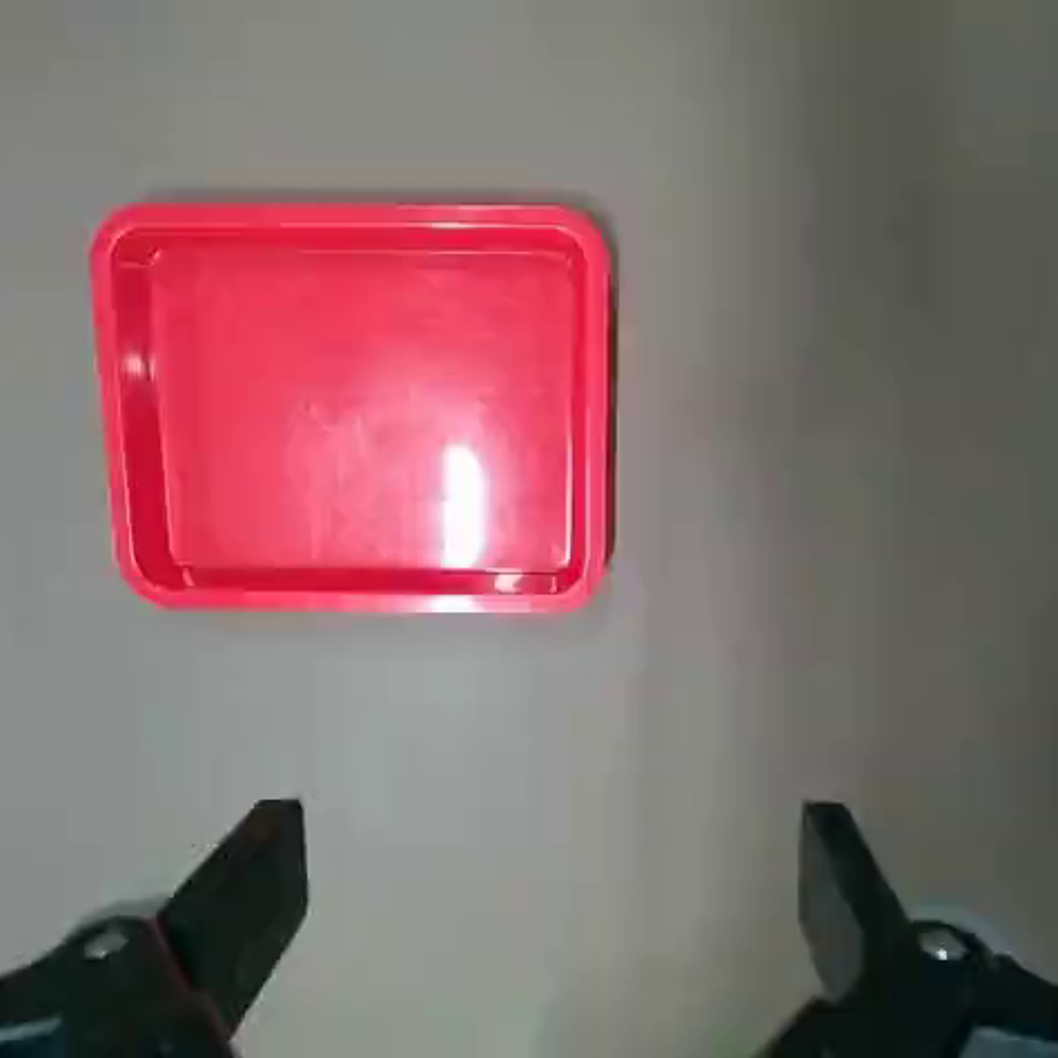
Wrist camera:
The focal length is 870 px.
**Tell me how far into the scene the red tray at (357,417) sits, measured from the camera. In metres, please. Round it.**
0.59

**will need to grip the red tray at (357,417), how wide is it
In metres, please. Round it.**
0.33

